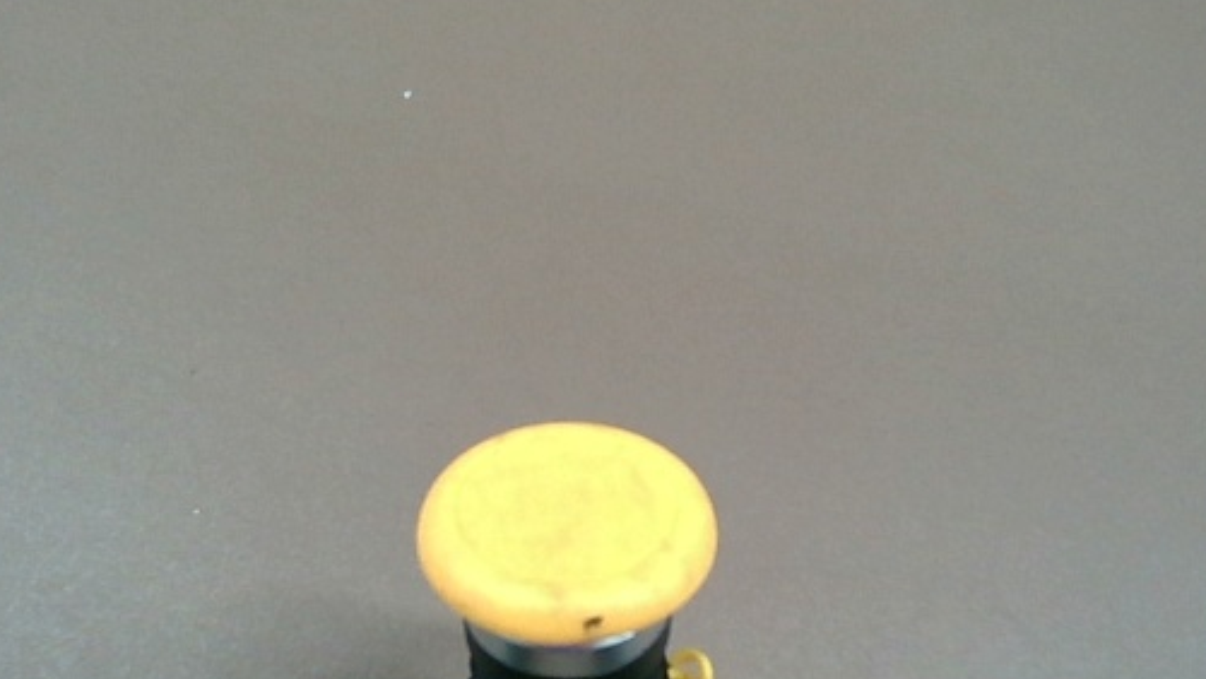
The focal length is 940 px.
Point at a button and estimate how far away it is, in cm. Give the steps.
Location: (564, 533)
Edge pixels: (417, 533), (716, 533)
Apparent size = 716 - 417 = 299 px
True size ≈ 3.6 cm
Depth = focal length · true size / apparent size = 940 · 3.6 / 299 = 11.3 cm
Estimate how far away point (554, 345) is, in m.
0.24
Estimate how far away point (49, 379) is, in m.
0.23
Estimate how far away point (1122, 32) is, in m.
0.31
